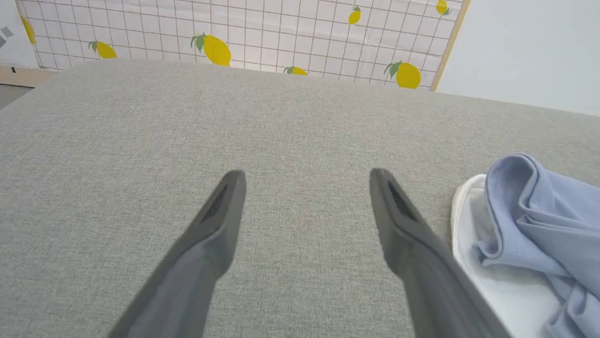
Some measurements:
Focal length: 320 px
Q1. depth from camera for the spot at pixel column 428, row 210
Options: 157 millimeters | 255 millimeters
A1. 255 millimeters

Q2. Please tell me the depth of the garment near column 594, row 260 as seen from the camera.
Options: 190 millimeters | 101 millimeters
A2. 190 millimeters

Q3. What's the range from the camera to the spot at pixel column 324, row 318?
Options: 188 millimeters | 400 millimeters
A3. 188 millimeters

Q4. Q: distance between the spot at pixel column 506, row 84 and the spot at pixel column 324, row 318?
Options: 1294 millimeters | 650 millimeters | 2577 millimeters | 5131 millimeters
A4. 1294 millimeters

